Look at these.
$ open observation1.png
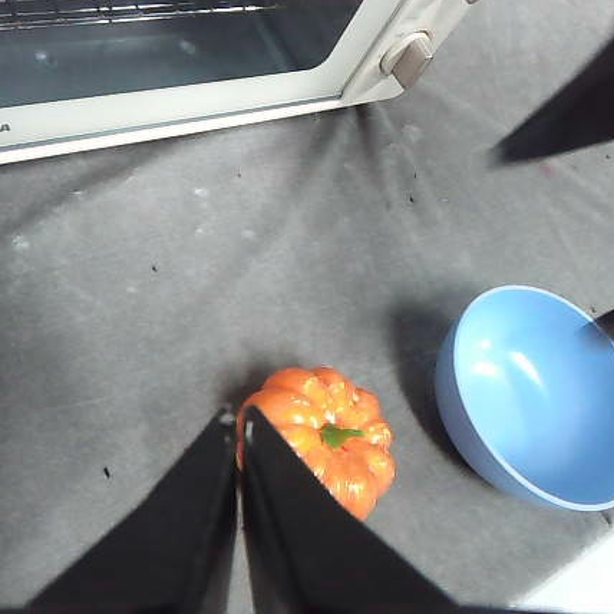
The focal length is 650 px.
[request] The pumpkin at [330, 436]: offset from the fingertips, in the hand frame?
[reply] 0.044 metres right, 0.114 metres down and 0.153 metres forward
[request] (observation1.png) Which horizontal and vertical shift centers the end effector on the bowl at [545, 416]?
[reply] 0.204 metres right and 0.173 metres down
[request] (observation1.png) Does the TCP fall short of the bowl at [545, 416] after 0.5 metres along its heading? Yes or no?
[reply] No
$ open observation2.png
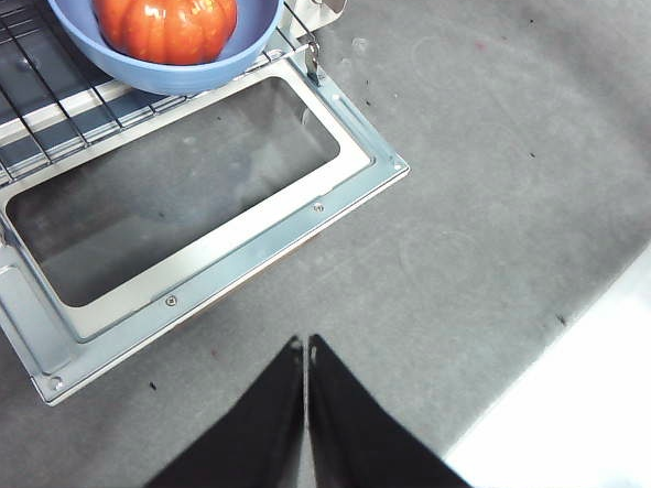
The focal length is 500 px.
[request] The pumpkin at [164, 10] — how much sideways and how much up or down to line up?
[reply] 0.082 metres left and 0.089 metres up
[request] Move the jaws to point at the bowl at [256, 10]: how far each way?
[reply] 0.034 metres left and 0.092 metres up
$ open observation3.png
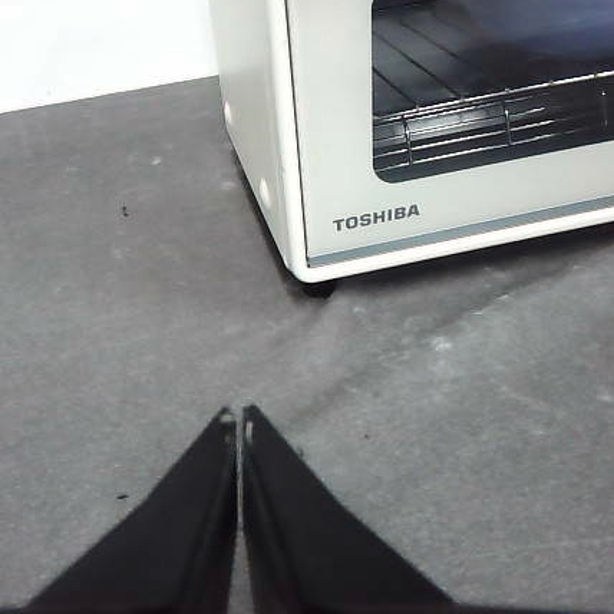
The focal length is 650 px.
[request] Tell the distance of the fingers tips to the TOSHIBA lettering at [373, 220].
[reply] 0.192 metres
